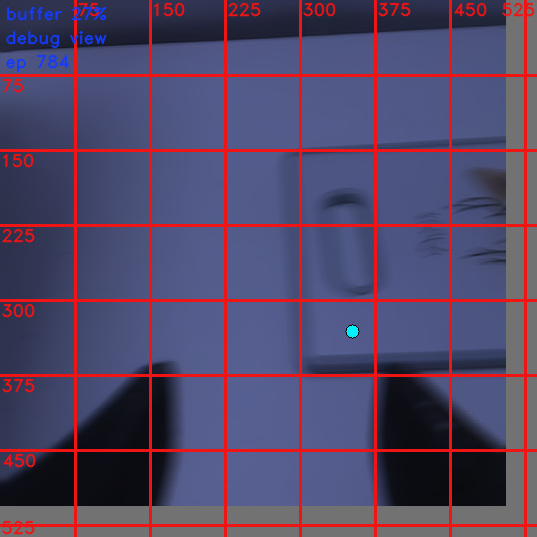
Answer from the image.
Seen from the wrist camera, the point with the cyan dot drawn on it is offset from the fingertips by 5.8cm right.
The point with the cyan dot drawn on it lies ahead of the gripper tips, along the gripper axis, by 24.7cm.
